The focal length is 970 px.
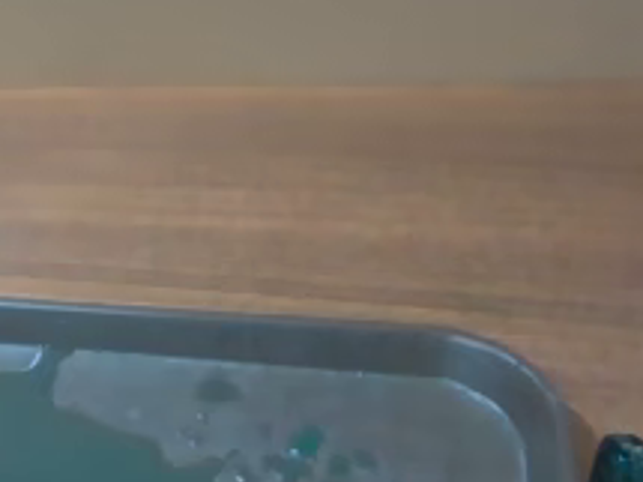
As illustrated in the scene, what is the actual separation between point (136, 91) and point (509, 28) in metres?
0.239

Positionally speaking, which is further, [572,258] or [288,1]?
[288,1]

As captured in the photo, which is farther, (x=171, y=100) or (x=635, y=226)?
(x=171, y=100)

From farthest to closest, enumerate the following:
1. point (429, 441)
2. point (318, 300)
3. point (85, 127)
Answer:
point (85, 127) → point (318, 300) → point (429, 441)

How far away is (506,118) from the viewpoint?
57.9 centimetres

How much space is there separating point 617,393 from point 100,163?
1.003 ft

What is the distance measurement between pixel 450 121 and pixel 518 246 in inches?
5.16

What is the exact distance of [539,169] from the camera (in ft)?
1.731

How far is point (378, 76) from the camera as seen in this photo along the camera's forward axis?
62.6cm

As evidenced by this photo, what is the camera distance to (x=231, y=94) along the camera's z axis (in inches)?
24.84

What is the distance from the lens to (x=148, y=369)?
39.9 cm

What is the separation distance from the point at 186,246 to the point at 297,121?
0.143 m

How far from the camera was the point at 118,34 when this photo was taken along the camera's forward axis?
24.80 inches

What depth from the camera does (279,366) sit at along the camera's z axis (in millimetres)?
399

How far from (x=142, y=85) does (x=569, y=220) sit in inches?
11.85

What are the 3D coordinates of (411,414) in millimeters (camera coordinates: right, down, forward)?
(30, 62, 377)

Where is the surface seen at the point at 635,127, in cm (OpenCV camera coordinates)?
(16.4, -6.3, 56.0)

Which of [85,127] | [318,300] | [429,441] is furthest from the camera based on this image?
[85,127]

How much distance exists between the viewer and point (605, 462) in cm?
10.2

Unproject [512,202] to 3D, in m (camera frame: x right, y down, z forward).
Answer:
(0.090, -0.021, 0.503)

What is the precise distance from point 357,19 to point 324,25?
0.82 inches

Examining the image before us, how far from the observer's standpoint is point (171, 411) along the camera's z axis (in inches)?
14.90
